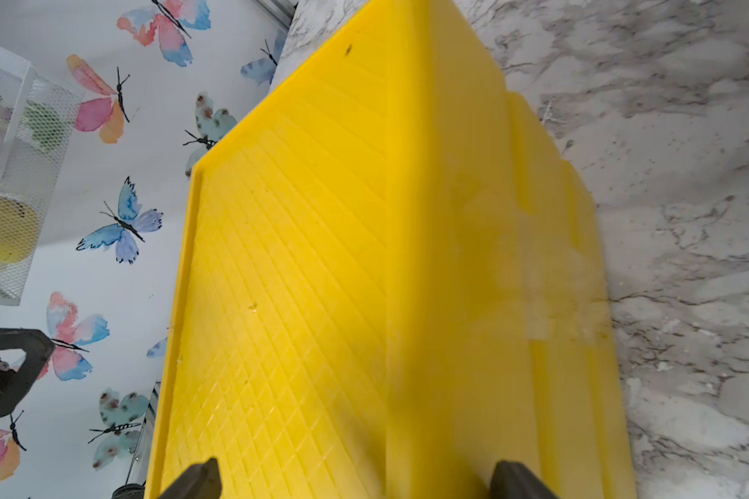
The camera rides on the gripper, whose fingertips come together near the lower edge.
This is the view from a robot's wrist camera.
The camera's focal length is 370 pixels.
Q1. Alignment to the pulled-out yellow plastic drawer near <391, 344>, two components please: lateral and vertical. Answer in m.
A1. right 0.011 metres and up 0.035 metres

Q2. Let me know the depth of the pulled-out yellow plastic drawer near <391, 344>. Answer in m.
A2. 0.089 metres

